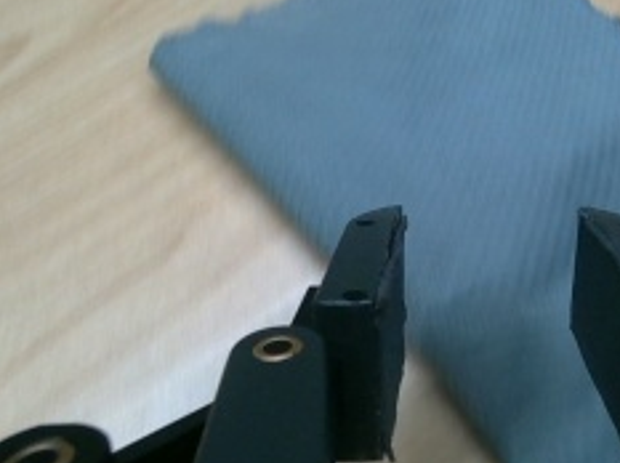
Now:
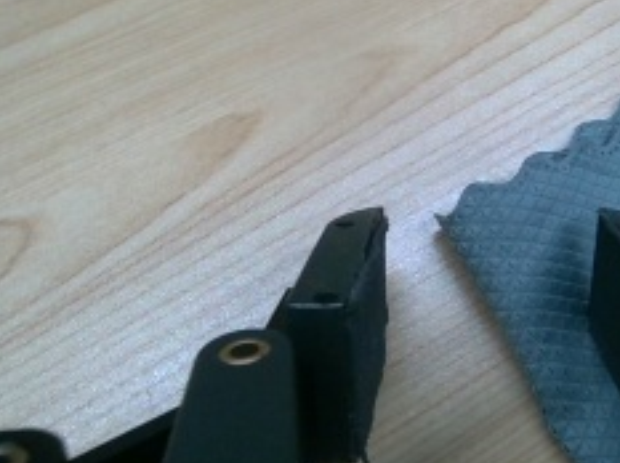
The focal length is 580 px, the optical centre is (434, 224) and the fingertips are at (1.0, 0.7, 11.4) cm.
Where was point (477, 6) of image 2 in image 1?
out of view
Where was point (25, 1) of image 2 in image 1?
out of view
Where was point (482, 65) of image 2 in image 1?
out of view
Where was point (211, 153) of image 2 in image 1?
out of view
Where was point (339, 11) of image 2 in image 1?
out of view
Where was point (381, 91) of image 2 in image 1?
[123, 10]
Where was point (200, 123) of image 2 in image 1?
out of view
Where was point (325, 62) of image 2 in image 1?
out of view
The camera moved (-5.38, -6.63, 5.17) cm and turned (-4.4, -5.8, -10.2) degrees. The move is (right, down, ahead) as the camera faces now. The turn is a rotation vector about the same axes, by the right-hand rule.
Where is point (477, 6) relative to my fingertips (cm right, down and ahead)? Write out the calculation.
Same point in image 1: out of view, so can't triangulate
Depth by eye ≈ 14.5 cm
Right of the camera = (x - centre x) * depth / focal length = (477 - 434) * 14.5 / 580 = 1.1 cm
Down from the camera = (y - centre y) * depth / focal length = (6 - 224) * 14.5 / 580 = -5.5 cm
From the fingertips = (right, down, depth) - fingertips = (1.1, -5.5, 14.5) - (1.0, 0.7, 11.4) = (0.1, -6.2, 3.1) cm
Between the fingers? no
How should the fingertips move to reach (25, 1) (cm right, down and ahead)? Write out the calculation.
Same point in image 1: out of view, so can't triangulate
Depth by eye ≈ 14.5 cm
Right of the camera ≈ -10.4 cm
Down from the camera ≈ -5.6 cm
From the fingertips = (right, down, depth) - fingertips = (-10.4, -5.6, 14.5) - (1.0, 0.7, 11.4) = (-11.4, -6.3, 3.1) cm
Between the fingers? no
